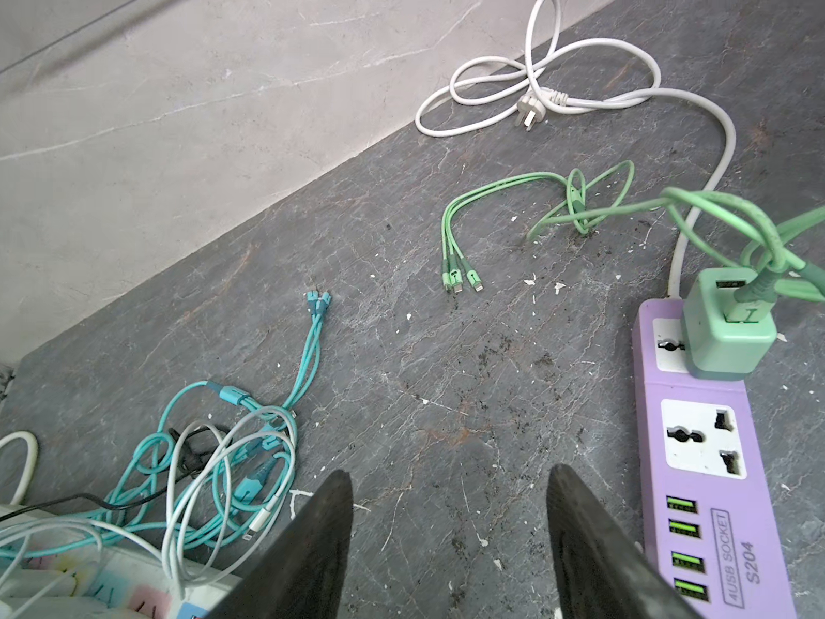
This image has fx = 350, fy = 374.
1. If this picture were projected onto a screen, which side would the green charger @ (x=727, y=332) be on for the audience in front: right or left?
right
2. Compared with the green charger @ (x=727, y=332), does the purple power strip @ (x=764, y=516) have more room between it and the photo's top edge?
yes
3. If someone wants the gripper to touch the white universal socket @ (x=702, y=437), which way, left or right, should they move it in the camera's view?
right
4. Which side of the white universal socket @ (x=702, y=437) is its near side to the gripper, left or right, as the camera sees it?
left
